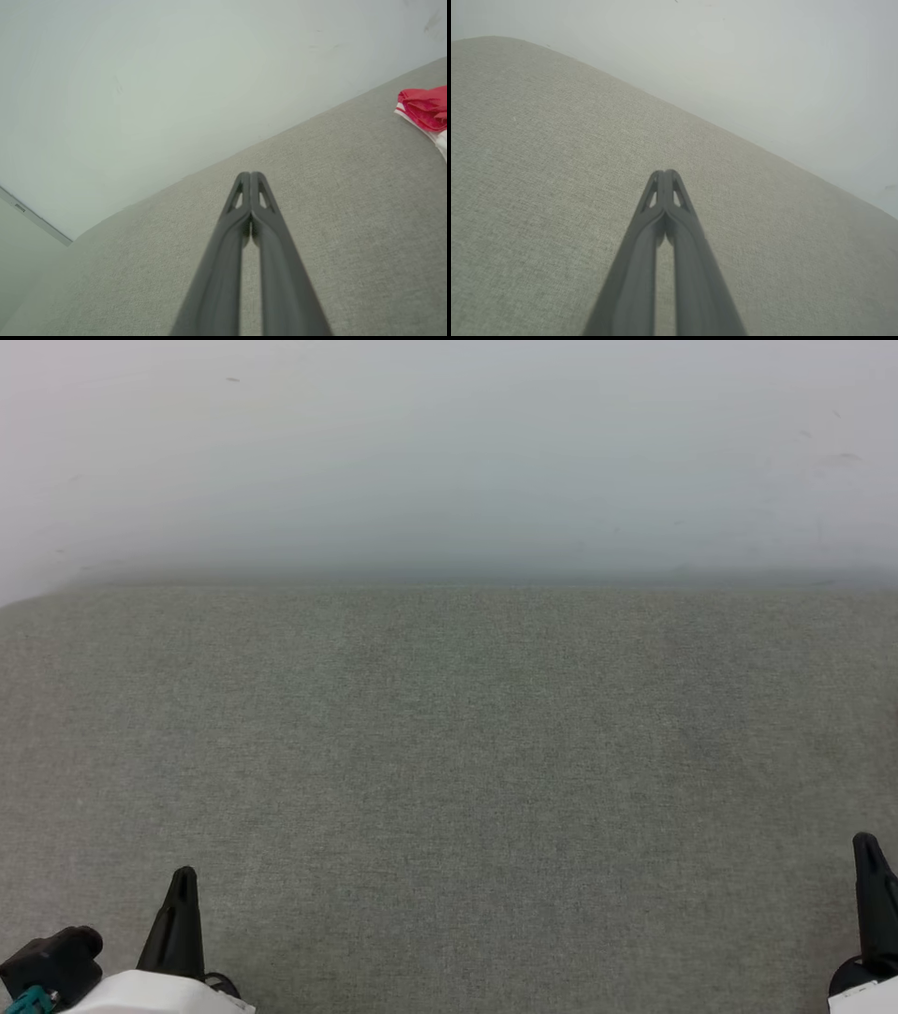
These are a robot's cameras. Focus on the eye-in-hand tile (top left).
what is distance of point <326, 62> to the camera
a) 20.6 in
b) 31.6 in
a) 20.6 in

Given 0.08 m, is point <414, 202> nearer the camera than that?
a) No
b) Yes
a) No

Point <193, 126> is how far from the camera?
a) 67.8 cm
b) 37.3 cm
a) 67.8 cm

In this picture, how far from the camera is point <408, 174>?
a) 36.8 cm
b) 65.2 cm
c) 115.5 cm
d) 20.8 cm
d) 20.8 cm

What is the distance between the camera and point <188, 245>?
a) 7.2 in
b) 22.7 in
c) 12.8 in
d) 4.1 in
c) 12.8 in

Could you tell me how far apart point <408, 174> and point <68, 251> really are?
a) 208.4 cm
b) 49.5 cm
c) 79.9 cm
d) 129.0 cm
c) 79.9 cm

